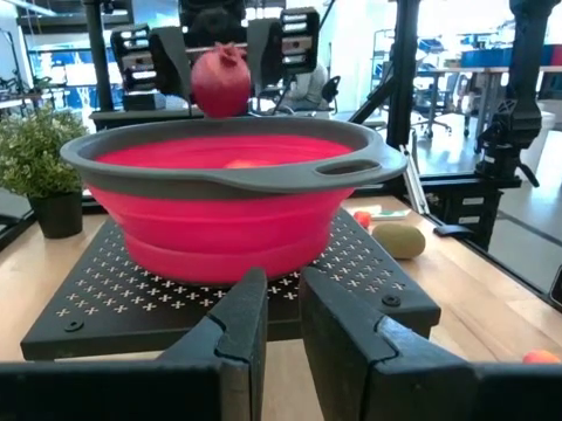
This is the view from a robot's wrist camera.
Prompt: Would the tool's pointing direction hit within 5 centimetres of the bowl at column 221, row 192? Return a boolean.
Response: True

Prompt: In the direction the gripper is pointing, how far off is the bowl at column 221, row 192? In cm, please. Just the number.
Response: 6.5

